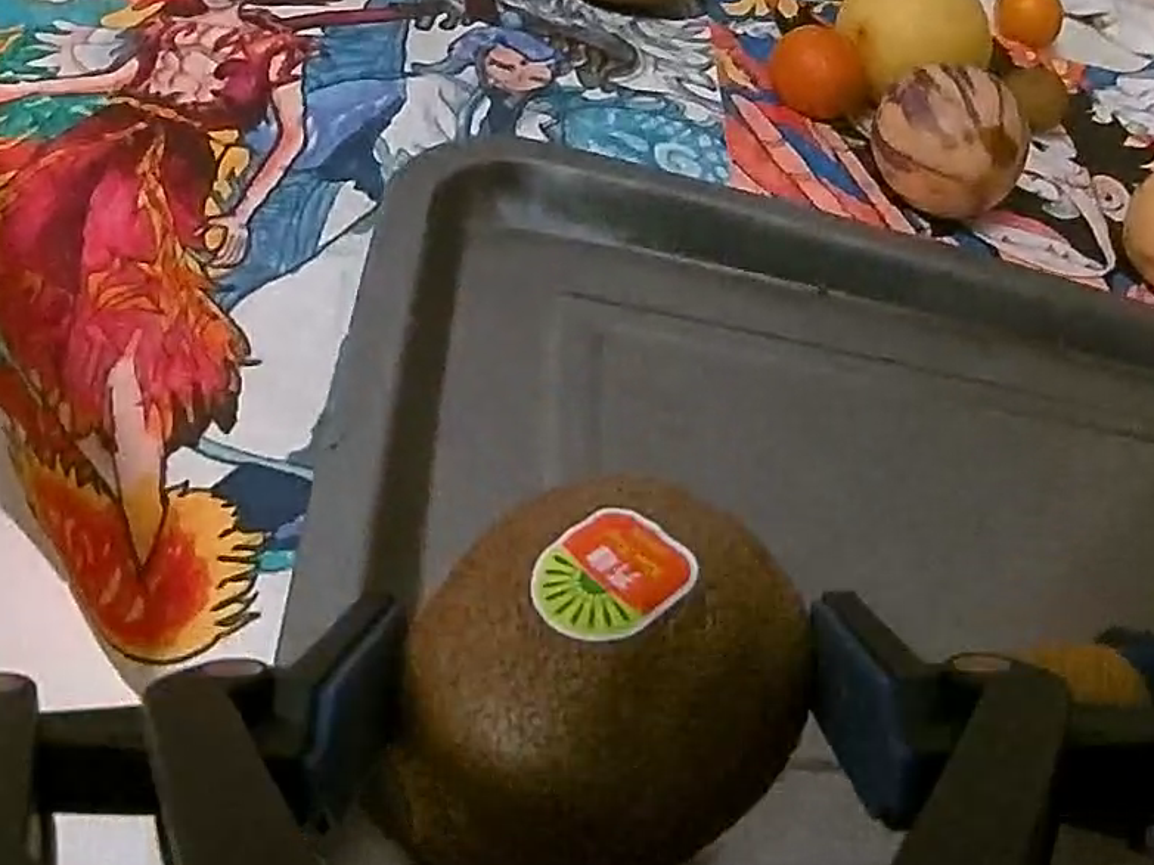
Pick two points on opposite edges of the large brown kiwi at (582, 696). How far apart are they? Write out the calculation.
Real size ≈ 5.1 cm
Opposite edges: (451, 565), (720, 834)
Size in the image = √((720 − 451)² + (834 − 565)²) = 380 px
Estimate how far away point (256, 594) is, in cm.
18.5
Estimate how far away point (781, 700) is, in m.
0.138
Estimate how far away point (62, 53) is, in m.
0.256
